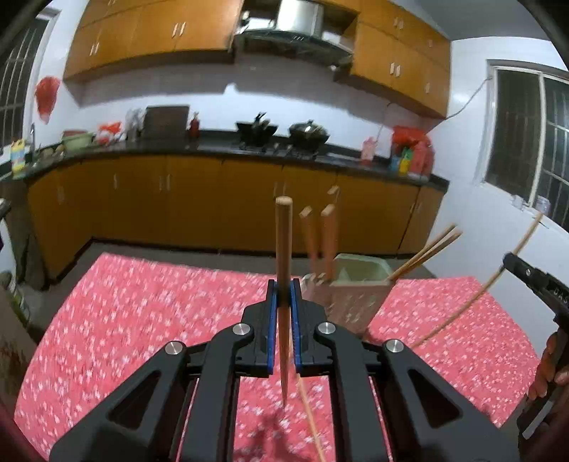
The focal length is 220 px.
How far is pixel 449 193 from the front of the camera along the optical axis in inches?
62.81

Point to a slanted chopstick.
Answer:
[472,301]

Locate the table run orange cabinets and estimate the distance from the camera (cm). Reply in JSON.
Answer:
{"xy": [196, 206], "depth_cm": 136.5}

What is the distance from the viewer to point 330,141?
1858 mm

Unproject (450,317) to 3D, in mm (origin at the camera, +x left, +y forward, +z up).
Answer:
(-429, 410, -223)

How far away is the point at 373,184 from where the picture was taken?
1.498 meters

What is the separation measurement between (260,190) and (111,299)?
1165 millimetres

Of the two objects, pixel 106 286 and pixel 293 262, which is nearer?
pixel 106 286

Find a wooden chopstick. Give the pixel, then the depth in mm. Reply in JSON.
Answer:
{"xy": [283, 242], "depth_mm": 100}

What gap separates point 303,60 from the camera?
1468mm

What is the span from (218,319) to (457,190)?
6.900 feet

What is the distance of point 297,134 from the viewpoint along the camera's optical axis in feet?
4.912

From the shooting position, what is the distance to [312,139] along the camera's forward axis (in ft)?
4.928

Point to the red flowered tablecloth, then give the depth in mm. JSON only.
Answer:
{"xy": [142, 320], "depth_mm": 297}

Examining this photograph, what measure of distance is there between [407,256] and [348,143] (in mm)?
1248

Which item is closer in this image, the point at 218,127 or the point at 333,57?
the point at 333,57

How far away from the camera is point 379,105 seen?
5.738ft

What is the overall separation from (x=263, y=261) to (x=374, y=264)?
1.322 metres

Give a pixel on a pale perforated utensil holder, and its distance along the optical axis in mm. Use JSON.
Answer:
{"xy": [356, 299], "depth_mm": 288}

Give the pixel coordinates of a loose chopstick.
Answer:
[309,419]

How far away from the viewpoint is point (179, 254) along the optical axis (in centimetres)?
148.6

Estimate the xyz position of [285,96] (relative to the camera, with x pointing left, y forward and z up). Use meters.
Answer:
(-0.013, 1.619, 1.148)

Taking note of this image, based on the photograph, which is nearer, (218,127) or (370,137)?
(218,127)
